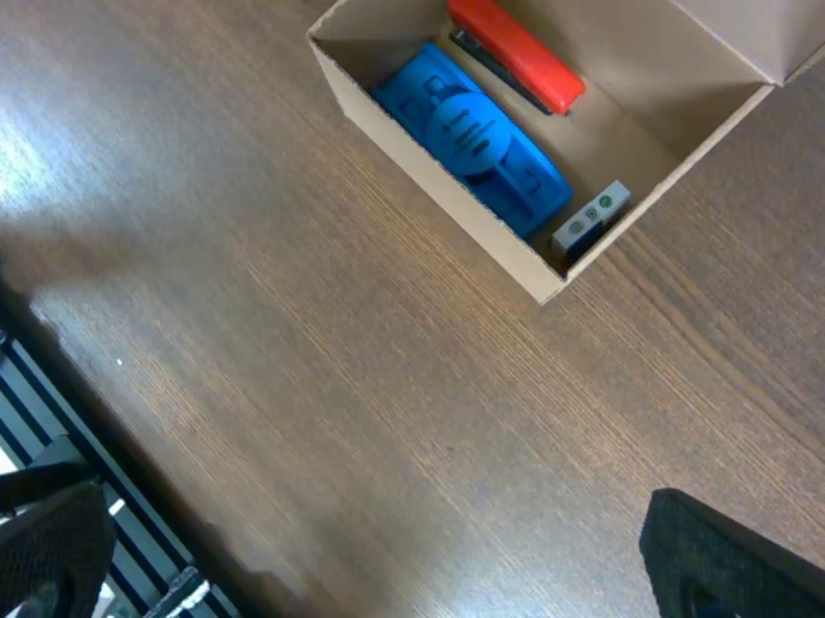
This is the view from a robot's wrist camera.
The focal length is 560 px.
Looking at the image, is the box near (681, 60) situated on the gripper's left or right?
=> right
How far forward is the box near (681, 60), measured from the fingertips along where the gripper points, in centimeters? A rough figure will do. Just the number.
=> 25
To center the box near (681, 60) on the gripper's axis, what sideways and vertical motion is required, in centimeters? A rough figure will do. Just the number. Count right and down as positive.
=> (16, -7)
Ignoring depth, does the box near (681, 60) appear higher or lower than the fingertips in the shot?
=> higher
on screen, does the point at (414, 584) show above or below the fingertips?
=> below
